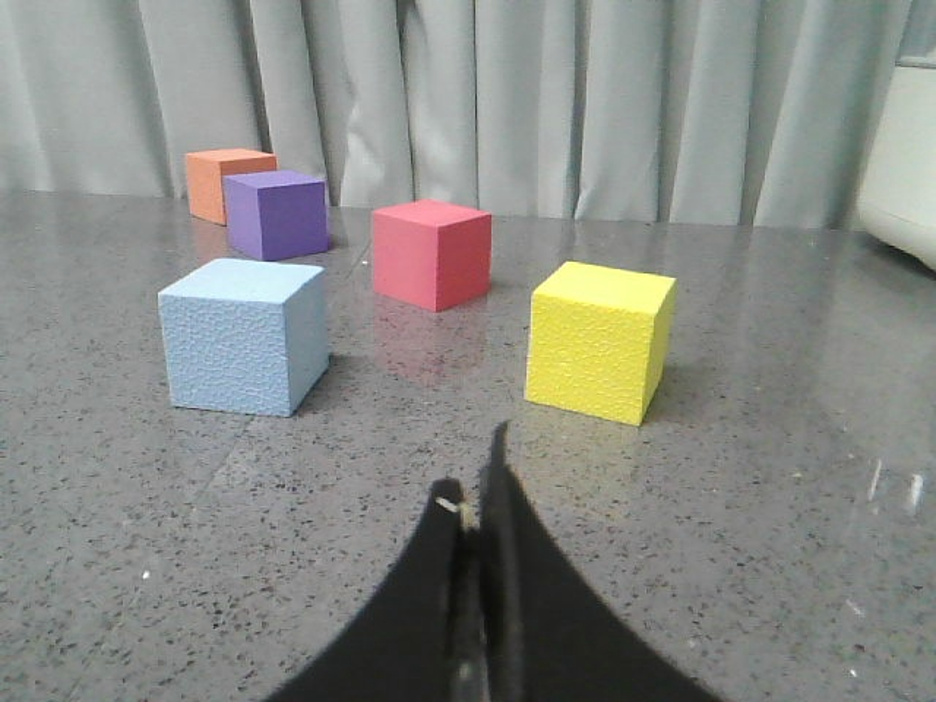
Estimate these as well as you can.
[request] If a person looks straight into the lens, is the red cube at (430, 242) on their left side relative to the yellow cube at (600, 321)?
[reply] no
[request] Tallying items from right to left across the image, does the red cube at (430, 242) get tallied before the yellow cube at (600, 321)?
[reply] no
